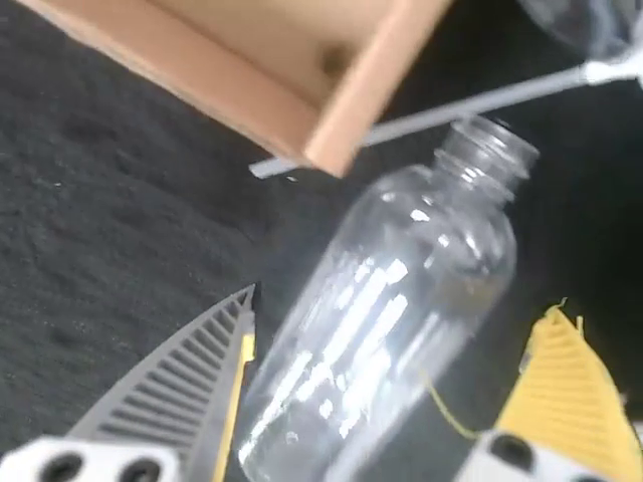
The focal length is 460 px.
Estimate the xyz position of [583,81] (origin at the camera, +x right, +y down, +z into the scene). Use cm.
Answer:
(7.6, -4.3, 12.7)

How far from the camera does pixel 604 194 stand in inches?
5.47

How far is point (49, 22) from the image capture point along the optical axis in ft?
0.45

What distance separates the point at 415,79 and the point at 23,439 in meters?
0.22

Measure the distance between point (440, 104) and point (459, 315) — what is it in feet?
0.22

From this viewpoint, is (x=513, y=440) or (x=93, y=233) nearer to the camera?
(x=513, y=440)

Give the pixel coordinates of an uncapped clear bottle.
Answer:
[403,291]

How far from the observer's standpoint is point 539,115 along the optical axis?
135 millimetres

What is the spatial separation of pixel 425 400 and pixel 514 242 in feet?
0.21

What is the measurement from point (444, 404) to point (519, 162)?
0.296 feet

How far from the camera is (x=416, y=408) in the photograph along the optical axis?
0.546 feet

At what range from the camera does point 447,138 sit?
137mm

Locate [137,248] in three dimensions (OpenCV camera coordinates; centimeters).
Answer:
(-6.2, 0.5, 16.5)

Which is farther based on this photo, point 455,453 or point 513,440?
point 455,453

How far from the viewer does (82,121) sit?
150 millimetres

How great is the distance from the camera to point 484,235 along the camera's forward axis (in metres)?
0.14

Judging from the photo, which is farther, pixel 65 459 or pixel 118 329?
pixel 118 329

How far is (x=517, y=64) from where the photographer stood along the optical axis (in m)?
0.13
